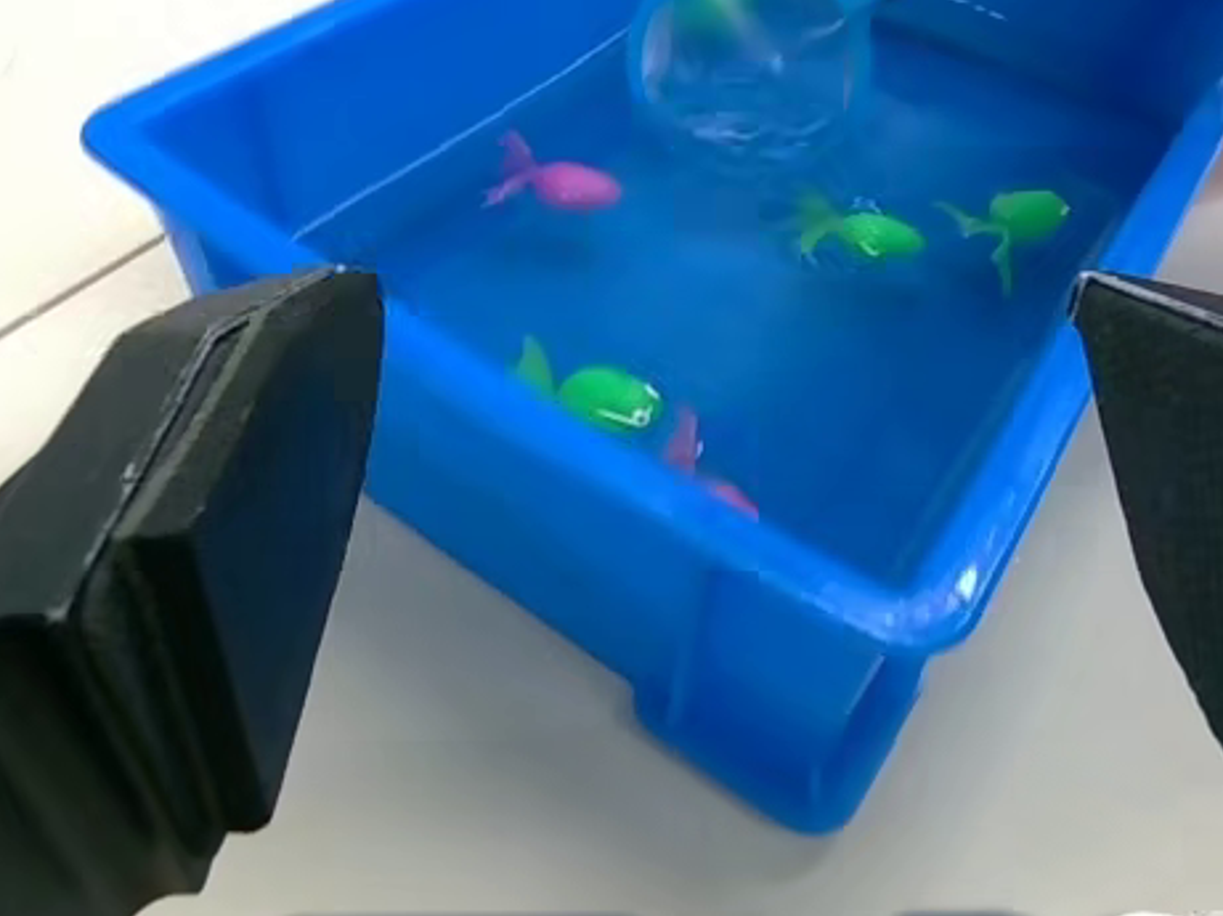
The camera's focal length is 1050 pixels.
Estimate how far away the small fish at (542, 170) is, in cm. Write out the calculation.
Actual span: about 3.0 cm
Edges: (504, 168), (610, 175)
Span in the image = sqrt((610 - 504)^2 + (175 - 168)^2) = 106 px
Depth = focal length * actual span / span in the image = 1050 * 3.0 / 106 = 29.7 cm
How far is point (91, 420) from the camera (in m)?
0.065
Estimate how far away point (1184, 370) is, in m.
0.081
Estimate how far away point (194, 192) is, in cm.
19.5
